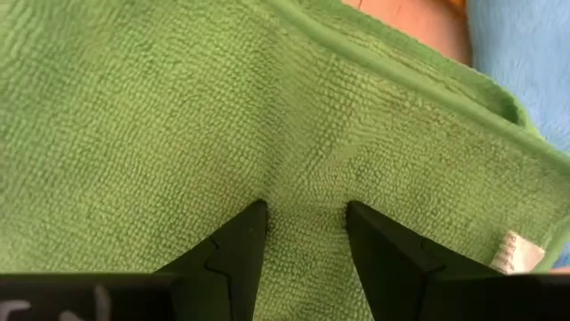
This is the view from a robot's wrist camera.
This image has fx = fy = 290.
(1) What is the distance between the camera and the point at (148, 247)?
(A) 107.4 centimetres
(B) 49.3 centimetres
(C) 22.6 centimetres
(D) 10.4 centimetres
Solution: D
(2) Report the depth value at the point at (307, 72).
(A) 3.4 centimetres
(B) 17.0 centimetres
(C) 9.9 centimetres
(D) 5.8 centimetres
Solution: C
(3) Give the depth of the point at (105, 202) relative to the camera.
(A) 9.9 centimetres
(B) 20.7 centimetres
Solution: A
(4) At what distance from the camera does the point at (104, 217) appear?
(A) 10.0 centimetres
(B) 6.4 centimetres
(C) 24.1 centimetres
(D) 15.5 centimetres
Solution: A
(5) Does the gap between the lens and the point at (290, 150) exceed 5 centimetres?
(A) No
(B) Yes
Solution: B
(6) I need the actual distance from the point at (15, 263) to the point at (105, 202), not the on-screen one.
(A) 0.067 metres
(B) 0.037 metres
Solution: B
